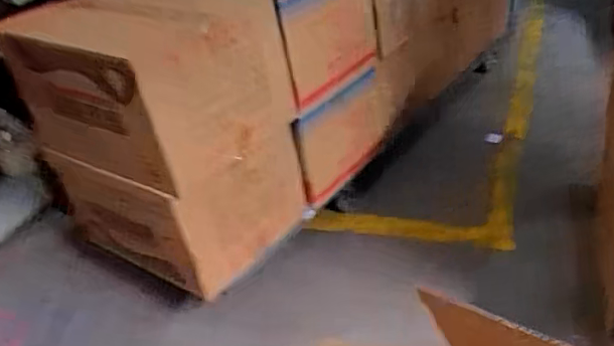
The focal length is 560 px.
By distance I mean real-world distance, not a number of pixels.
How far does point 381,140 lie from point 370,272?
48.0 cm

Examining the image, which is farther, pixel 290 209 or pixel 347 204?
pixel 347 204

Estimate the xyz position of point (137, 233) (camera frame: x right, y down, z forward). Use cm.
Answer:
(-47.1, 17.3, 171.1)

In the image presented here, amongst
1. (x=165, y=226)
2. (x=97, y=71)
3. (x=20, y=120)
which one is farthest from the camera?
(x=20, y=120)

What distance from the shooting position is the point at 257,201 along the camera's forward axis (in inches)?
64.63

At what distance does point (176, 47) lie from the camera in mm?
1450

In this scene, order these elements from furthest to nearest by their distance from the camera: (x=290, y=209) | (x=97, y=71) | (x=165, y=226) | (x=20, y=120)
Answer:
(x=20, y=120)
(x=290, y=209)
(x=165, y=226)
(x=97, y=71)

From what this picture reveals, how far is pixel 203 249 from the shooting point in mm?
1553

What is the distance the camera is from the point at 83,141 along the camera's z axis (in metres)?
1.594

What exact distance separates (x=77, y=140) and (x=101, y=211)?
0.264 metres

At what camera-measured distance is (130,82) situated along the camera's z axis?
1.364 meters

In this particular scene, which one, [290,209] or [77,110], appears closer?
[77,110]

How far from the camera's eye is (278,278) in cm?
209.6

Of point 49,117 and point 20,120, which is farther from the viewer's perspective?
point 20,120

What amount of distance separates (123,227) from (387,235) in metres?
0.859

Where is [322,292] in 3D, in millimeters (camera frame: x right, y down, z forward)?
(63, 433, 2069)

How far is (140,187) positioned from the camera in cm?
154.0

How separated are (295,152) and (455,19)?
2.837 ft

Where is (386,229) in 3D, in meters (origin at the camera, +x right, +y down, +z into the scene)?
(0.288, 0.206, 2.015)

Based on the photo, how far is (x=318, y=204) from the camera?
2006 millimetres

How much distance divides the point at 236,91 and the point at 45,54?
0.472 metres

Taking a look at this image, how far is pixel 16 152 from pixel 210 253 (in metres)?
1.519

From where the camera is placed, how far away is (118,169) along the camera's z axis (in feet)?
5.128
